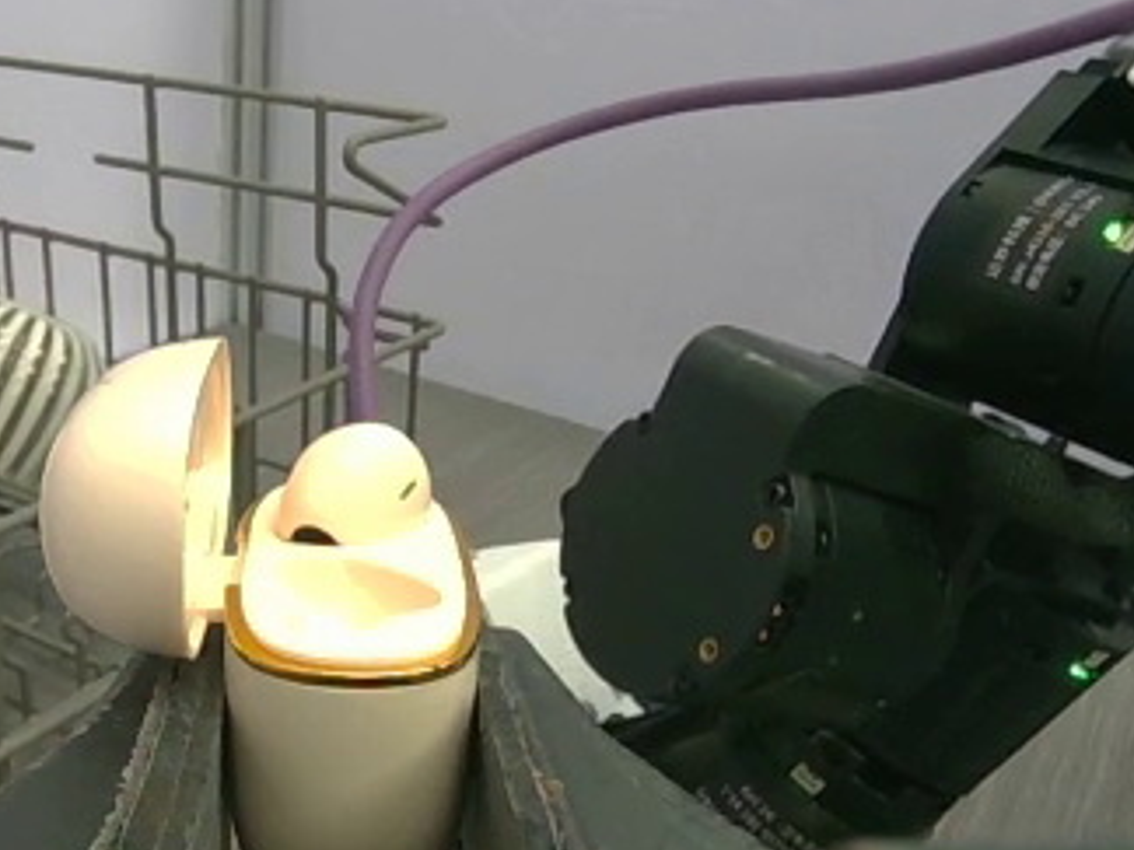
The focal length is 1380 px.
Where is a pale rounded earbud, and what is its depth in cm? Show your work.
Position in the image: (358, 491)
Endpoints: (288, 484), (428, 484)
Apparent size = 428 − 288 = 140 px
Real size ≈ 1.4 cm
Depth = focal length × real size / apparent size = 1380 × 1.4 / 140 = 13.8 cm
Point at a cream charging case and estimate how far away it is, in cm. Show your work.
Position in the image: (351, 641)
Endpoints: (123, 362), (454, 834)
Apparent size = √((454 − 123)² + (834 − 362)²) = 576 px
Real size ≈ 5.1 cm
Depth = focal length × real size / apparent size = 1380 × 5.1 / 576 = 12.2 cm
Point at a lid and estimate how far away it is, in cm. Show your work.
Position in the image: (134, 508)
Endpoints: (134, 358), (134, 648)
Apparent size = 648 − 358 = 290 px
Real size ≈ 2.5 cm
Depth = focal length × real size / apparent size = 1380 × 2.5 / 290 = 11.9 cm
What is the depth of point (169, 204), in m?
1.003
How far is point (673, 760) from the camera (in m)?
0.303
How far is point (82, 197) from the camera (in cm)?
94.0
